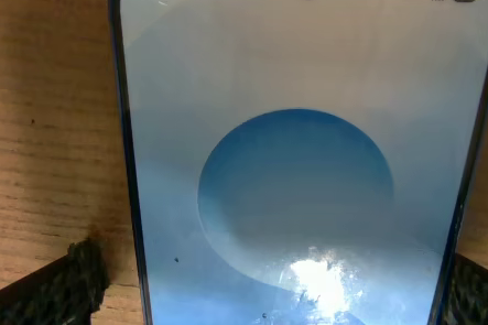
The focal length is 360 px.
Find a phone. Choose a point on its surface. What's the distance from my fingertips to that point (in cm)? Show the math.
Where the fingertips would meet: pixel (263, 273), depth ≈ 9.5 cm
Phone: pixel (310, 65), depth ≈ 7.1 cm
Ahead = object depth - fingertip depth = 7.1 - 9.5 = -2.4 cm
Right of the fingertips ≈ 0.9 cm
Down from the fingertips ≈ -5.0 cm
Total distance = √(ahead² + right² + down²) = √((-2.4)² + 0.9² + (-5.0)²) = 5.6 cm
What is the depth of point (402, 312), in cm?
8.9
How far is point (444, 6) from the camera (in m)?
0.066
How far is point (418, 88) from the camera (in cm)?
7.1
